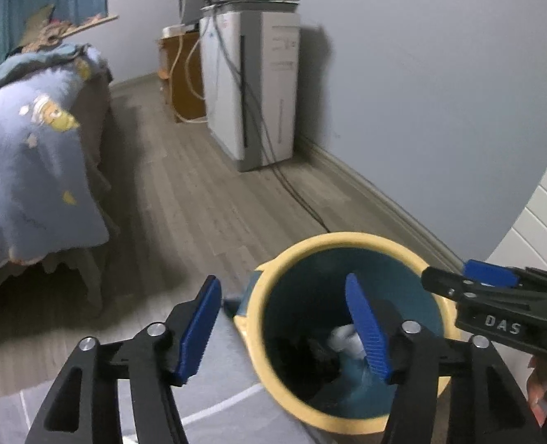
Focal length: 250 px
> Depth ordering question: the grey rug near (219, 409) in front of the white appliance near (260, 88) relative to the camera?
yep
> Depth ordering question: point (210, 361) in front of the black wrapper near (303, 355) relative to the camera?
yep
> Depth ordering question: point (274, 288) in front of point (387, 70) relative to the camera?
yep
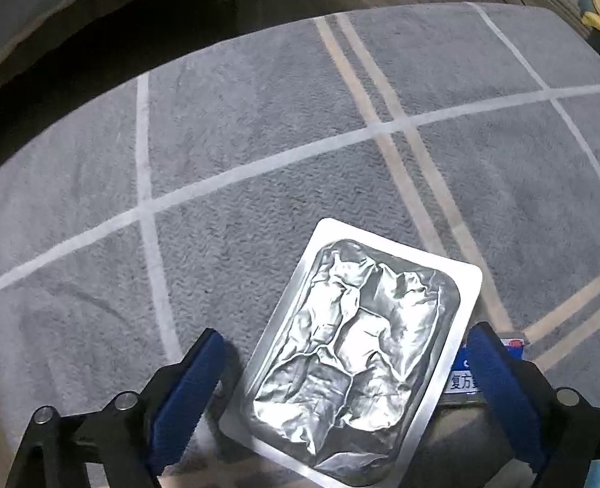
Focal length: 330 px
> Depth ordering question: the grey checked cloth near (292, 155) in front of the crinkled silver foil blister pack near (355, 363) relative to the camera?
nope
> Depth ordering question: point (78, 147) in front of point (577, 245) relative to the camera?
nope
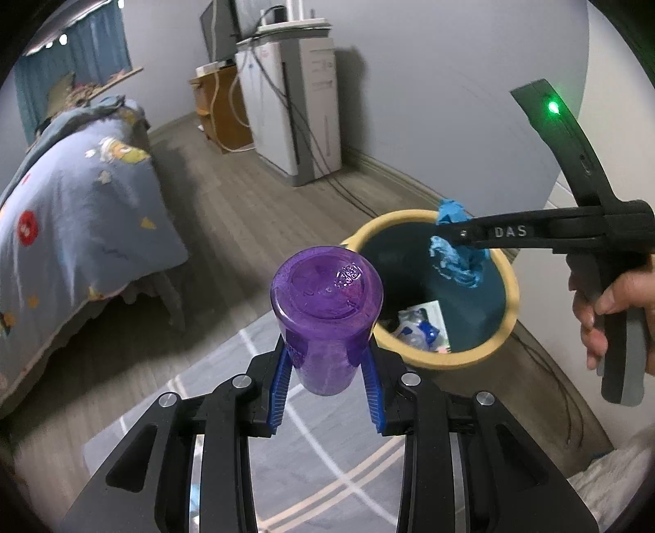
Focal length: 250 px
> Depth ordering question: the yellow-rimmed teal trash bin near (508, 287) in front of point (229, 255) relative to the camera?
yep
> Depth ordering question: the purple plastic bottle near (328, 312) in front of point (180, 217) relative to the camera?
yep
